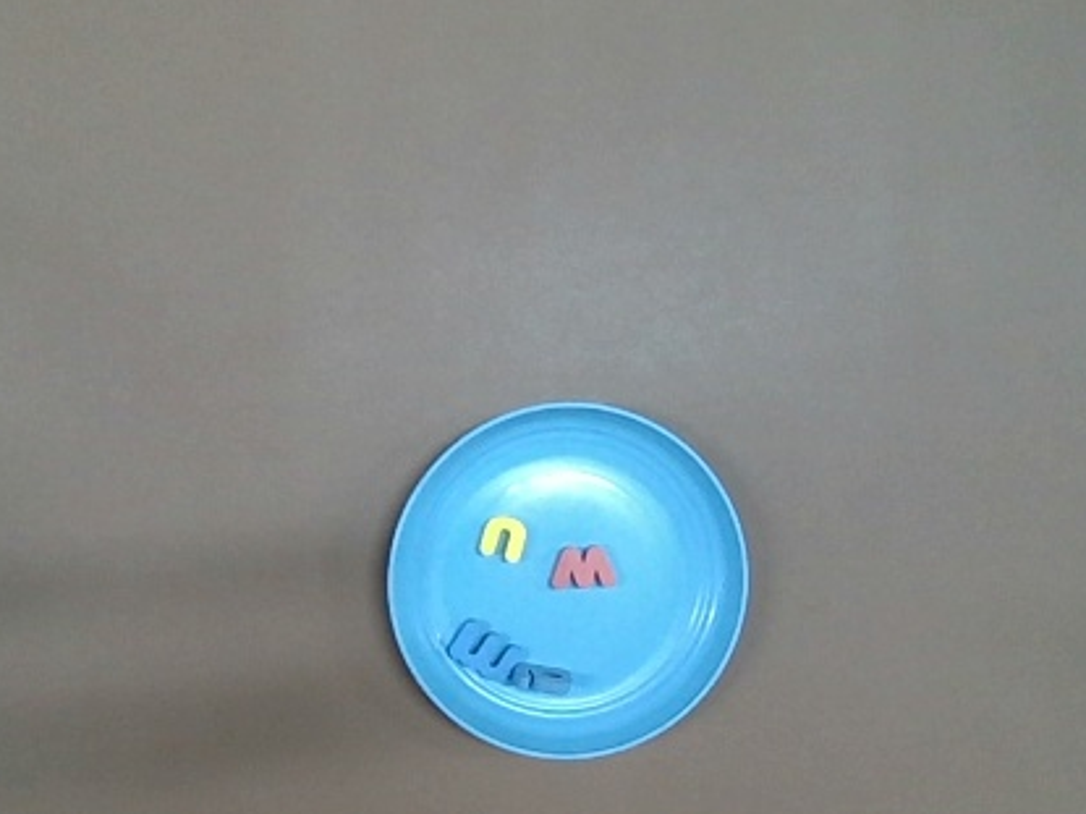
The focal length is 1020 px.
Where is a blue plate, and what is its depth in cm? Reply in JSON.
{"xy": [566, 556], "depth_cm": 57.2}
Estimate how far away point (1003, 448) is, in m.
0.57
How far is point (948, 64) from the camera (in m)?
0.55
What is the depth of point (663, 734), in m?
0.59
